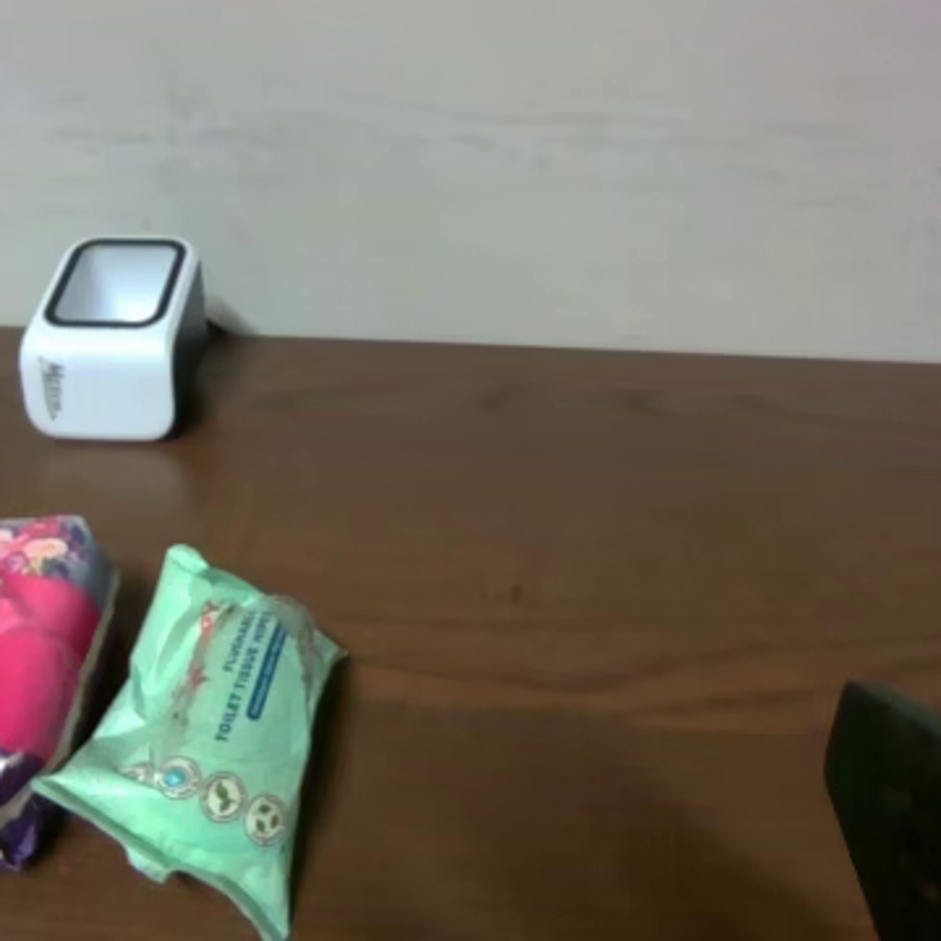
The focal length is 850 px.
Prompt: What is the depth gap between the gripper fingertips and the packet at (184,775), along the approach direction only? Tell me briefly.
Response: About 0.112 m.

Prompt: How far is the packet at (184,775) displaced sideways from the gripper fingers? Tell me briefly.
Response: Something like 0.057 m left.

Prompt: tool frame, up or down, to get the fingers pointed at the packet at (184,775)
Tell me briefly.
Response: Go down.

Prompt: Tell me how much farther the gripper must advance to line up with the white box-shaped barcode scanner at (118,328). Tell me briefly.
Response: 0.380 m more.

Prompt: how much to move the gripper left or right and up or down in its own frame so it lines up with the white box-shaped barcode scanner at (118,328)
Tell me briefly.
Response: Go 0.147 m left and 0.052 m down.

